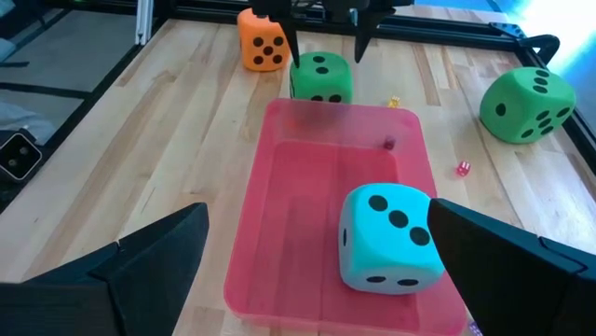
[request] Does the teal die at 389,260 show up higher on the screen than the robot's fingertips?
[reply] no
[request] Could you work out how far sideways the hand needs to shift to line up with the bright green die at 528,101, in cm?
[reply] right by 29.1cm
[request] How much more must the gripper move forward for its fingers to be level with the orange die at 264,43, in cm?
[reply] 43.1cm
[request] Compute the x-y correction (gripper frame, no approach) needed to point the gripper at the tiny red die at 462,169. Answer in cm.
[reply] right by 20.6cm / down by 8.6cm
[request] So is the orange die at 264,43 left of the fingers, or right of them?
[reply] left
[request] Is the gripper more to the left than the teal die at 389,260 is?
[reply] yes
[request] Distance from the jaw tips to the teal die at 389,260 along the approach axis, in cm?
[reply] 10.0cm
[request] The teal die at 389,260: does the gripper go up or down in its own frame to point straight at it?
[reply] down
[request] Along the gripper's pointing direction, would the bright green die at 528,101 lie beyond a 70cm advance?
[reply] no
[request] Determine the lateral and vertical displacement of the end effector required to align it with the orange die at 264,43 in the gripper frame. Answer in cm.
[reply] left by 6.4cm / up by 7.0cm
